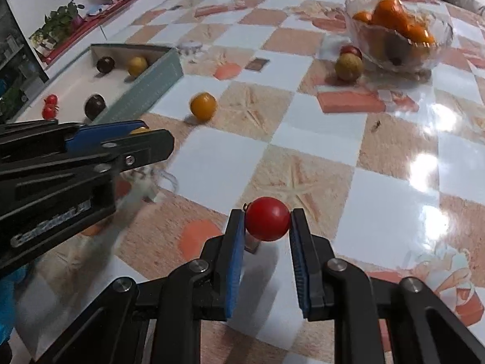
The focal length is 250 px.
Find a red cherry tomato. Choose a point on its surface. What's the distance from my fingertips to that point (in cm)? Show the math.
Where the fingertips would meet: pixel (267, 224), depth ~ 12.9 cm
Red cherry tomato: pixel (266, 215), depth ~ 11.3 cm
Ahead = object depth - fingertip depth = 11.3 - 12.9 = -1.6 cm
Right of the fingertips ~ -0.1 cm
Down from the fingertips ~ -0.9 cm
Distance = sqrt(ahead**2 + right**2 + down**2) = sqrt((-1.6)**2 + (-0.1)**2 + (-0.9)**2) = 1.8 cm
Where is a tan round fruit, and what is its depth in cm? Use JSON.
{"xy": [348, 66], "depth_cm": 21.1}
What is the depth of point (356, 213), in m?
0.15
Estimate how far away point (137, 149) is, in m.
0.12
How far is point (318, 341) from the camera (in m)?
0.11
